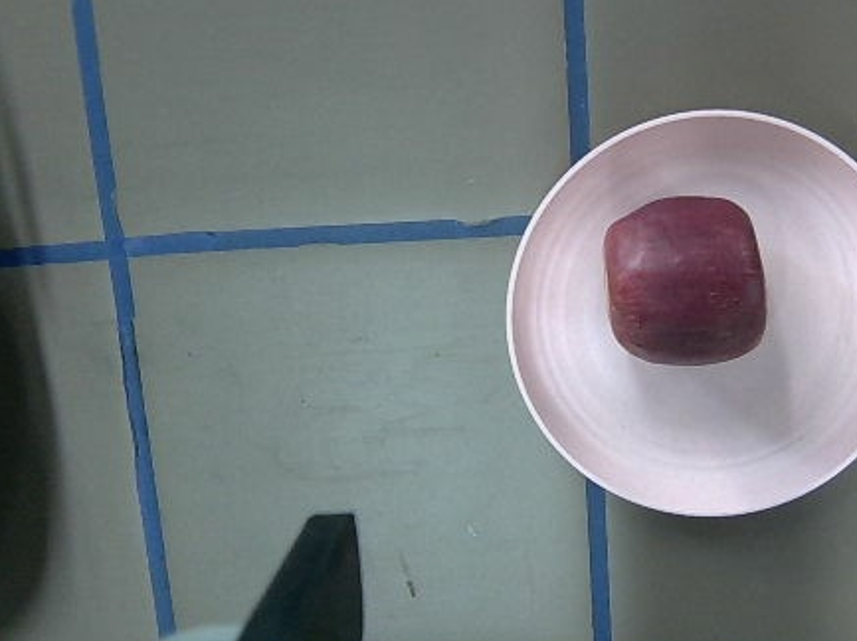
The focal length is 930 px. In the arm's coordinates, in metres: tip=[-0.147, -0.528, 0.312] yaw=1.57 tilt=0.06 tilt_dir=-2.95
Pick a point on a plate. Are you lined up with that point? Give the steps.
Plate: pixel (743, 434)
Spot straight below the gripper: (614, 317)
Error right in the image ≈ 0.065 m
Error up in the image ≈ -0.071 m
Image right, in the arm's axes = (cos(yaw), sin(yaw)) = (cos(1.57), sin(1.57)) = (0.001, 1.000)
Image up, in the arm's axes = (-sin(yaw), cos(yaw)) = (-1.000, 0.001)
Move = error right × image right + error up × image up = 0.065 × (0.001, 1.000) + (-0.071) × (-1.000, 0.001) = (0.071, 0.065) m
New position = tip + move = (-0.147, -0.528) + (0.071, 0.065) = (-0.076, -0.463) m
Length of the move = √(0.071² + 0.065²) = 0.096 m
Lined up (within 0.02 m)? 0.096 ≥ 0.02, so no
